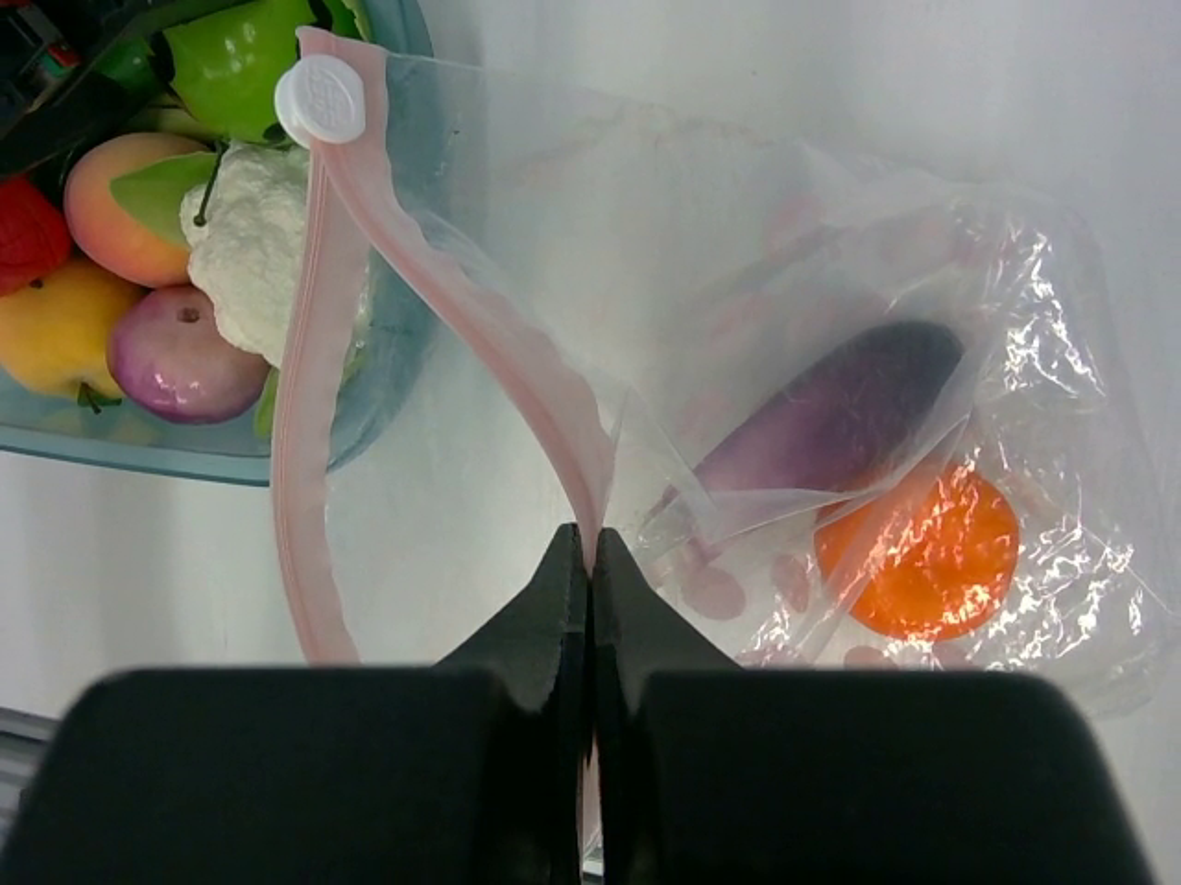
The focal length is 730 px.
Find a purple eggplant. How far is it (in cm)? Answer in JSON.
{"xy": [835, 424], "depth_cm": 31.0}
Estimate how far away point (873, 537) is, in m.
0.30
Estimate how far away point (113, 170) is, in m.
0.34
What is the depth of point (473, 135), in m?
0.35
